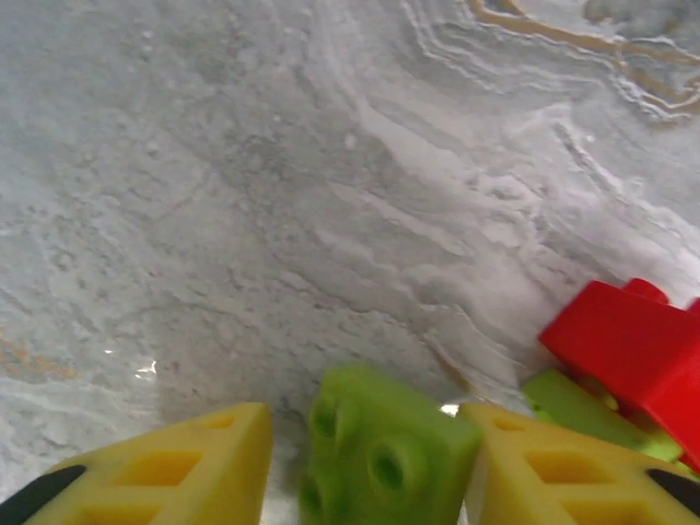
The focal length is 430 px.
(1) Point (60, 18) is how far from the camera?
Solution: Approximately 0.074 metres.
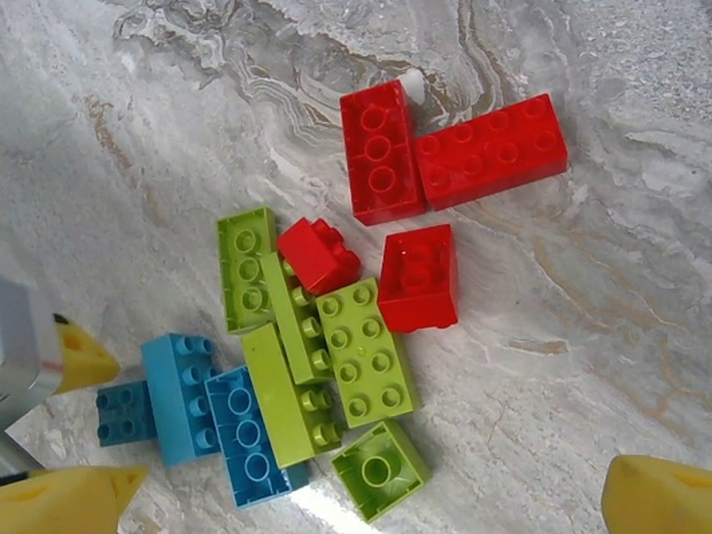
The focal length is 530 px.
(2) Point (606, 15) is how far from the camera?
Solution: Approximately 0.251 metres.
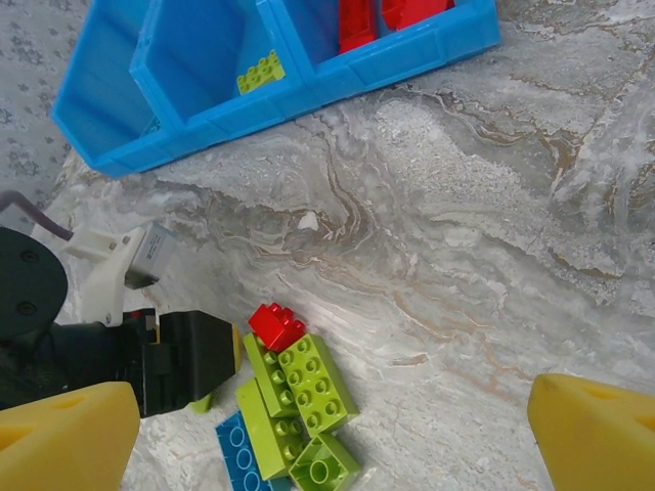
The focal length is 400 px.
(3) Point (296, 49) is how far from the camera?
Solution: Approximately 0.320 metres.
